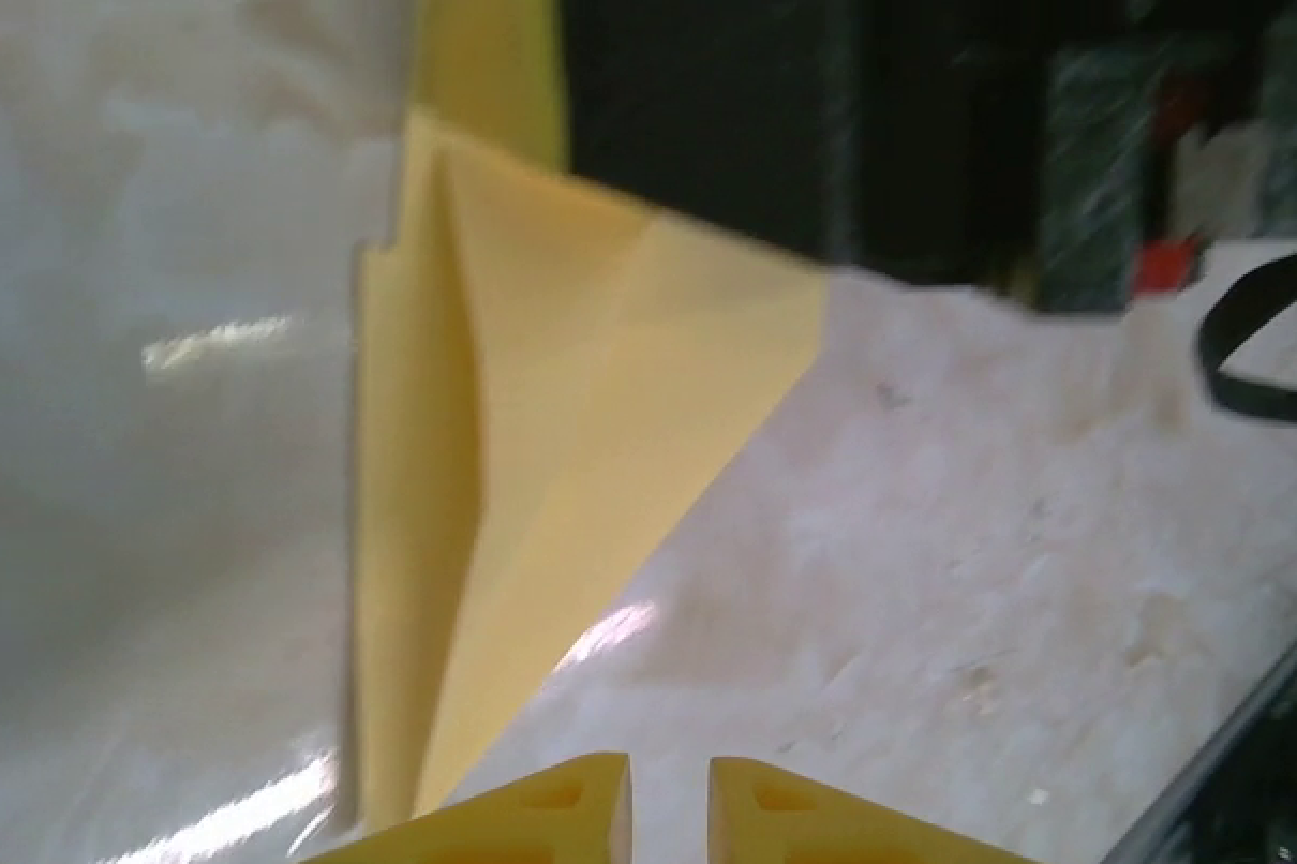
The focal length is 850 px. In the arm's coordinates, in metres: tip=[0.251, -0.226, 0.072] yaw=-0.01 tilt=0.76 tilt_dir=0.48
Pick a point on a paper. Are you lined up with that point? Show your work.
Paper: pixel (554, 459)
Where the gripper would land, going straight down: (440, 657)
Gap right in the image: about 0.022 m
Gap up in the image: about 0.031 m
Image right, in the arm's axes = (cos(yaw), sin(yaw)) = (cos(-0.01), sin(-0.01)) = (1.000, -0.010)
Image up, in the arm's axes = (-sin(yaw), cos(yaw)) = (0.010, 1.000)
Move = gap right * image right + gap up * image up = 0.022 * (1.000, -0.010) + 0.031 * (0.010, 1.000) = (0.022, 0.031) m
Target = tip + move = (0.251, -0.226) + (0.022, 0.031) = (0.273, -0.195) m
Length of the move = sqrt(0.022^2 + 0.031^2) = 0.038 m
Lined up (within 0.02 m)? 0.038 >= 0.02, so no
